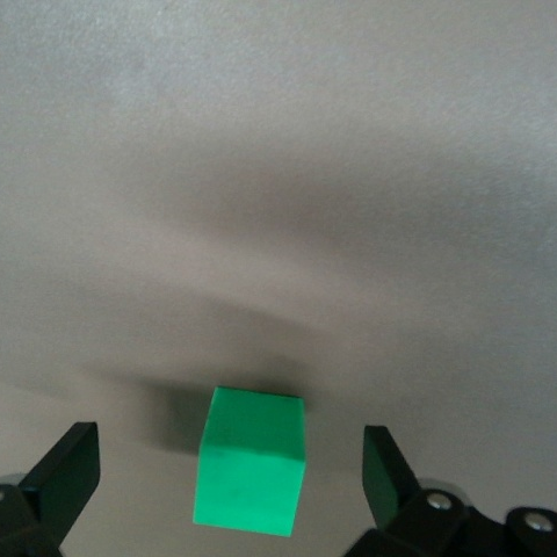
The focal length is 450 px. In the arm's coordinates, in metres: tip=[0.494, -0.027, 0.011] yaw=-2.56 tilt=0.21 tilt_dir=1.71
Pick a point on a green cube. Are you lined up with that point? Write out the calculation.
Green cube: pixel (247, 461)
Going straight down, the gripper lands at: (231, 453)
Offset right in the picture ≈ 0.008 m
Offset up in the picture ≈ 0.013 m
Picture right, in the arm's axes = (cos(yaw), sin(yaw)) = (cos(-2.56), sin(-2.56)) = (-0.836, -0.549)
Picture up, in the arm's axes = (-sin(yaw), cos(yaw)) = (0.549, -0.836)
Move = offset right × picture right + offset up × picture up = 0.008 × (-0.836, -0.549) + 0.013 × (0.549, -0.836) = (0.000, -0.015) m
Goal = tip + move = (0.494, -0.027) + (0.000, -0.015) = (0.494, -0.042) m
Distance to move = √(0.000² + (-0.015)²) = 0.015 m
Lined up (within 0.02 m)? 0.015 < 0.02, so yes
